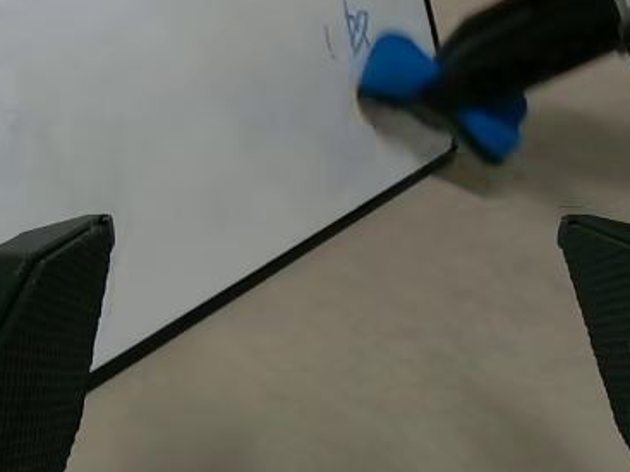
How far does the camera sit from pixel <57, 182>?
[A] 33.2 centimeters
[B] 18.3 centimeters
[B]
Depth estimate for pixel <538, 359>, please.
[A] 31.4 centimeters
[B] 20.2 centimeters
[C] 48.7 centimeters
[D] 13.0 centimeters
[B]
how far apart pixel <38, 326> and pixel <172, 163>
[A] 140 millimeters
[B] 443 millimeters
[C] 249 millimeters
[A]
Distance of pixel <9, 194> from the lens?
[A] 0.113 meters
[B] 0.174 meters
[B]
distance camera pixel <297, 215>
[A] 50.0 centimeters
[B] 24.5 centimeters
[B]
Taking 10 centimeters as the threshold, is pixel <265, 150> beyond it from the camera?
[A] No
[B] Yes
[B]
